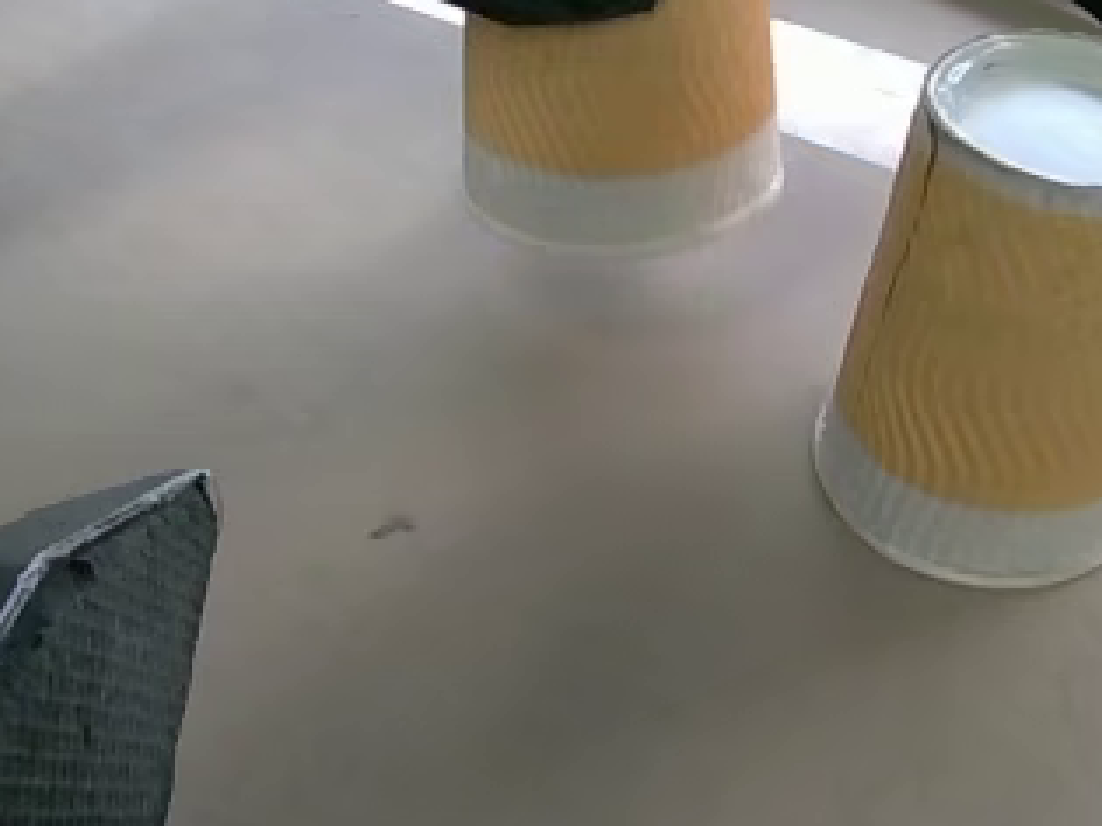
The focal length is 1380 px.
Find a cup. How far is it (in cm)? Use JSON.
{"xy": [995, 411], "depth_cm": 24.8}
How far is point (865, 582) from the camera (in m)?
0.26
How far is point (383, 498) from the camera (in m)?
0.28
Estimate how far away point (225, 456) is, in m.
0.29
